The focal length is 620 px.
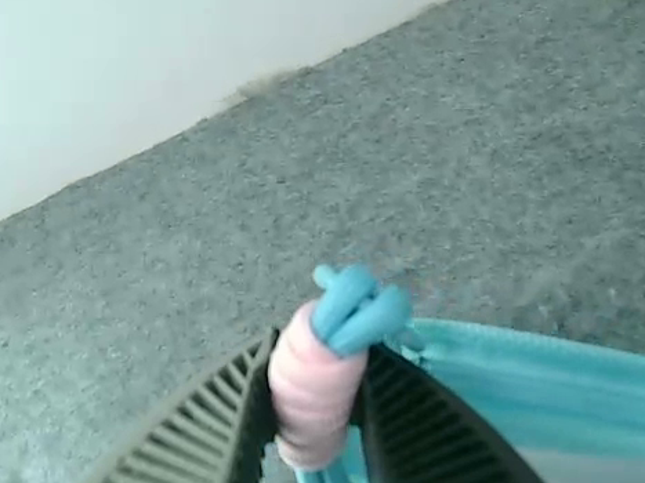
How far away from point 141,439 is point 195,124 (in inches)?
15.96

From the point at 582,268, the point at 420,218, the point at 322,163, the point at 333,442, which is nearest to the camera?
the point at 333,442

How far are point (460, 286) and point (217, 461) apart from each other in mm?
244

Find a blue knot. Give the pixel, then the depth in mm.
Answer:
(355, 307), 95 mm

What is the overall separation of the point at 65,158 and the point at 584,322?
14.39 inches

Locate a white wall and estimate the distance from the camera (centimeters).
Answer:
(124, 13), 40.8 centimeters

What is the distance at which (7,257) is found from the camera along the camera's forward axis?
0.445 metres

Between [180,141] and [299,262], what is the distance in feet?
0.544

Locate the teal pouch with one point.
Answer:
[579, 387]

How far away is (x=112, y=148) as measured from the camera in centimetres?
46.6

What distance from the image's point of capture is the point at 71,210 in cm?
45.6

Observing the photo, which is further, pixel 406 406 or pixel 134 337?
pixel 134 337

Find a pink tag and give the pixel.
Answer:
[315,398]

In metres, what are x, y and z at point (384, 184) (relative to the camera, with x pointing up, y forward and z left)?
(0.035, 0.378, -0.038)

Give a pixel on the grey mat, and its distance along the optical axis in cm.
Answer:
[539,111], 37.4 cm

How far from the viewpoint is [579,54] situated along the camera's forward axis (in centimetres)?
39.2

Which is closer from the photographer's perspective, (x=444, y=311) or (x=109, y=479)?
(x=109, y=479)

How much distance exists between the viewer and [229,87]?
467 mm

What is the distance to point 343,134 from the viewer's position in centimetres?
41.9

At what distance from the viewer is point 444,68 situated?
0.428 meters

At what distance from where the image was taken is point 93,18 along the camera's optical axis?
15.92 inches

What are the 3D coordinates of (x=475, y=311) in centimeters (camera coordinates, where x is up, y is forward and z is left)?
(-3.5, 30.5, -7.6)
